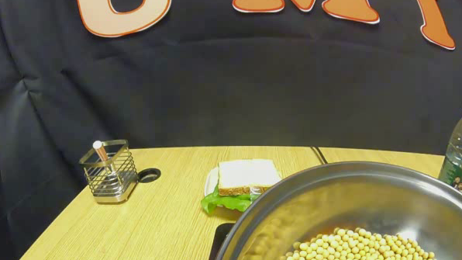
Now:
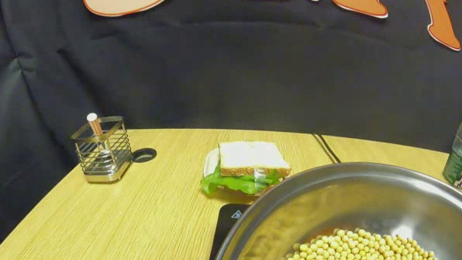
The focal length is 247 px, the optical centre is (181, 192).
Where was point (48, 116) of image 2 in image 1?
[56, 136]
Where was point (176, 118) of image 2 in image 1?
[179, 136]
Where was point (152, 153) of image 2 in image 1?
[156, 173]
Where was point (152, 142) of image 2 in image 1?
[156, 162]
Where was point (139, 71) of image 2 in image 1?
[142, 92]
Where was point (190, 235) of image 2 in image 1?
[191, 251]
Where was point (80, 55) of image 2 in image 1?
[83, 78]
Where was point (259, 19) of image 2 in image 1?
[252, 36]
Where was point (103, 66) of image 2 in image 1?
[106, 88]
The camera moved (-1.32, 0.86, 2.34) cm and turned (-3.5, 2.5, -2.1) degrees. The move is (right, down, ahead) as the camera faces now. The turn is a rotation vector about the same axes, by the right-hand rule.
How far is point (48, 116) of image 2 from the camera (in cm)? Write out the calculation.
Same point in image 1: (56, 136)
Lens distortion: too large to triangulate
Depth by eye ≈ 72.4 cm
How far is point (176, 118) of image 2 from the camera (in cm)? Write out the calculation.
Same point in image 1: (179, 136)
Lens distortion: too large to triangulate
Depth by eye ≈ 64.6 cm
